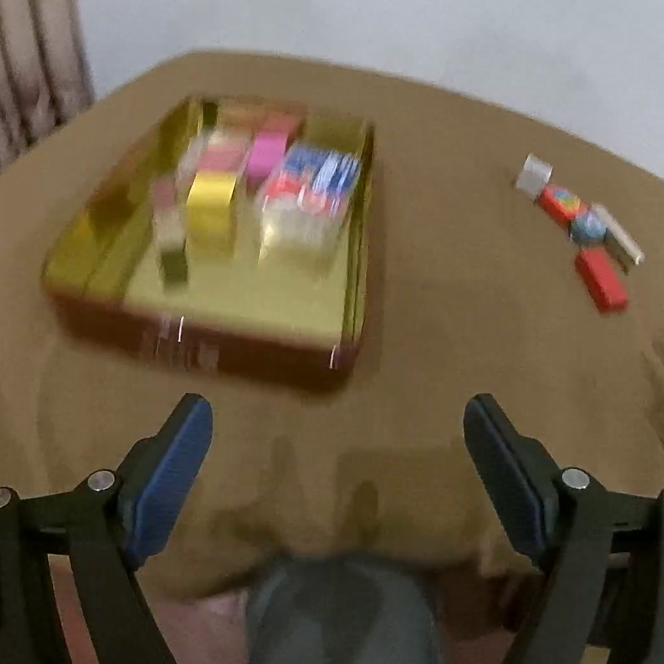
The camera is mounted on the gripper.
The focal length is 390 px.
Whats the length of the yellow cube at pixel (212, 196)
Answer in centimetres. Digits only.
5.8

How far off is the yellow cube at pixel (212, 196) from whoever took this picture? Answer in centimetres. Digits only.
26.9

